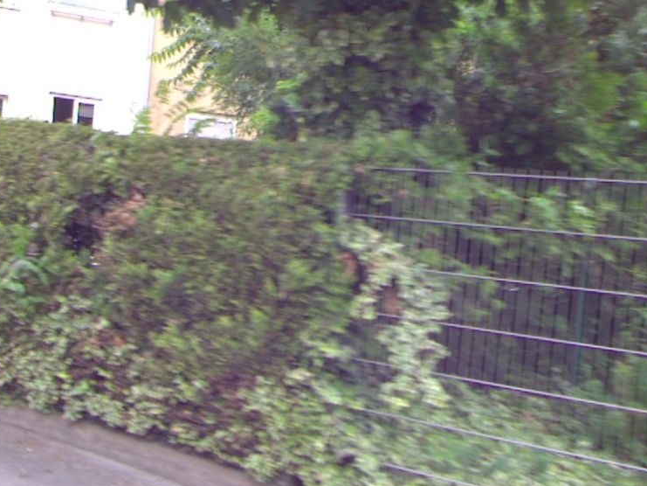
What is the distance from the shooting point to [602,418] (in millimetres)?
4216

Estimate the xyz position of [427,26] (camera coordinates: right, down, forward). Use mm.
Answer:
(506, -1024, 4266)

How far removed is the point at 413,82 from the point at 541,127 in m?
0.83

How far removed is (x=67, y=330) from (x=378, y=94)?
196cm

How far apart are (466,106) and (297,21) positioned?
3.97 feet

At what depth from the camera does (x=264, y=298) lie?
12.5 feet

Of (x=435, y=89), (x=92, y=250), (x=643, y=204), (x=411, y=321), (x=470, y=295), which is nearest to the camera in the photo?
(x=411, y=321)

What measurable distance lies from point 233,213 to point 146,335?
77 cm

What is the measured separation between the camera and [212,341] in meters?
3.95

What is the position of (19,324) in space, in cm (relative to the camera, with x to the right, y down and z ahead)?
(-165, 43, 458)

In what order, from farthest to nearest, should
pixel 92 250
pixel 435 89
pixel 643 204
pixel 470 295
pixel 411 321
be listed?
1. pixel 92 250
2. pixel 643 204
3. pixel 435 89
4. pixel 470 295
5. pixel 411 321

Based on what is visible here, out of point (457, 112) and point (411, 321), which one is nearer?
point (411, 321)

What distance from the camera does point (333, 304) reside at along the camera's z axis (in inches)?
147

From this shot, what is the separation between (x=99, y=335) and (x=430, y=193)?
1.78 m

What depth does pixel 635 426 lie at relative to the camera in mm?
4517

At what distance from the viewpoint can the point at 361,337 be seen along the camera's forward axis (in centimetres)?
379

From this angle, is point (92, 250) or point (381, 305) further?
point (92, 250)

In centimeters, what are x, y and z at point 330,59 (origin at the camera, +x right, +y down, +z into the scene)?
(3, -78, 381)

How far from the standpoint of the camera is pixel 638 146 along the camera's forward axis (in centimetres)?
455

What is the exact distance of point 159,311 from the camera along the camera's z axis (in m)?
4.13

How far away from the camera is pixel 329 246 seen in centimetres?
372

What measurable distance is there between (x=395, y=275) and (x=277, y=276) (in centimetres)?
52

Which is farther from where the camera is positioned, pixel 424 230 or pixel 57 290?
pixel 57 290
